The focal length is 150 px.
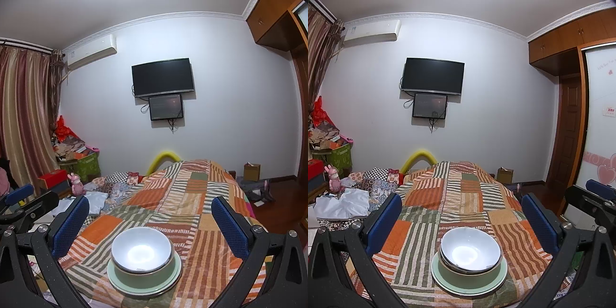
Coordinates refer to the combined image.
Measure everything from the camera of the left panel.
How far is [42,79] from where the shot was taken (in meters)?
1.525

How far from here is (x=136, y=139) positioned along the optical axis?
1900mm

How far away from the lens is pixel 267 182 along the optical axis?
126.4 centimetres

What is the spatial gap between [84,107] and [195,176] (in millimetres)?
1887

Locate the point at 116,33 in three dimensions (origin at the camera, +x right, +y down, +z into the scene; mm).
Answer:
(-526, -1783, 1571)

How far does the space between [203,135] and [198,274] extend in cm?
161.8

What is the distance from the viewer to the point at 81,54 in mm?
1624

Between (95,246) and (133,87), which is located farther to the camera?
(133,87)

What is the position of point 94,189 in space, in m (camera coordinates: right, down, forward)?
(-0.531, 0.321, 1.213)

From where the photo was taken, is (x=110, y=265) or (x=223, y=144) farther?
(x=223, y=144)

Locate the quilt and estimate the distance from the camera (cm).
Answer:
(177, 201), 67.8 cm

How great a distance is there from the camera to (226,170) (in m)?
1.739

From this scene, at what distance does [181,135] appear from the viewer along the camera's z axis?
176.9 centimetres

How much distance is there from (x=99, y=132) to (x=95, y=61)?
1096 mm

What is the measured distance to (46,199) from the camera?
0.372ft

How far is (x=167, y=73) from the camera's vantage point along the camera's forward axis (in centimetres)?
155.8

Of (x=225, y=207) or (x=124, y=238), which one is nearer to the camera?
(x=225, y=207)

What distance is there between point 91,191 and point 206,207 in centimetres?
97.8
